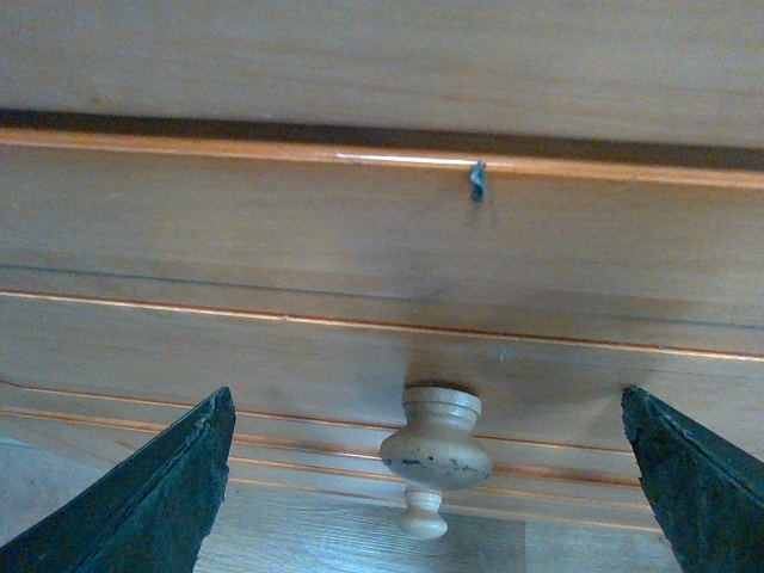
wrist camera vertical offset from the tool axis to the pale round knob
0.4 centimeters down

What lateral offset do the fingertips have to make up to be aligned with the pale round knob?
0.3 centimeters to the right

